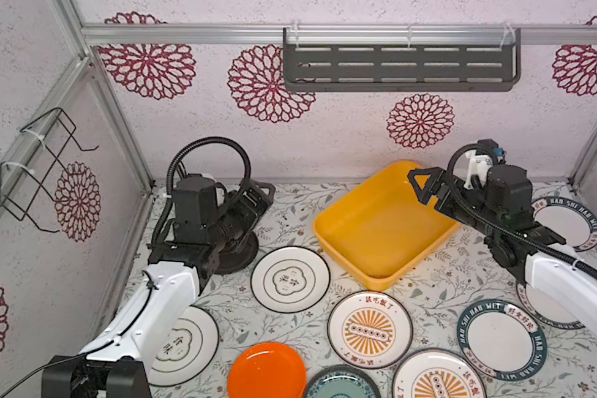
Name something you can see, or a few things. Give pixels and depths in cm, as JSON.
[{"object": "orange plate", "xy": [268, 380], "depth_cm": 87.5}, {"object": "black wire rack", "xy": [26, 186], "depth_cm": 76.8}]
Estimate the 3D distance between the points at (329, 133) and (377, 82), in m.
0.253
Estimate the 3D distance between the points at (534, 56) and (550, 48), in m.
0.035
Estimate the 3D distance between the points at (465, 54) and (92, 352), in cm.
86.8
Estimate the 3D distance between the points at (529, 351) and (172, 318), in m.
0.709
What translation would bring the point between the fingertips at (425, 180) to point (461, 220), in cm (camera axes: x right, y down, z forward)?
4.6, 7.7, -9.0
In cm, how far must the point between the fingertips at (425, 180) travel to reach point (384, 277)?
23.1
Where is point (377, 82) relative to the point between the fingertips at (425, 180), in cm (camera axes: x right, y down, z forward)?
-8.3, -21.5, 9.9
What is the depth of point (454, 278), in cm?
105.1
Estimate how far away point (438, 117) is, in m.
1.147
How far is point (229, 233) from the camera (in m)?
0.739
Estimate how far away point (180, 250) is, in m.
0.635
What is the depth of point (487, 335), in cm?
96.2
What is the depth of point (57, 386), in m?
0.436
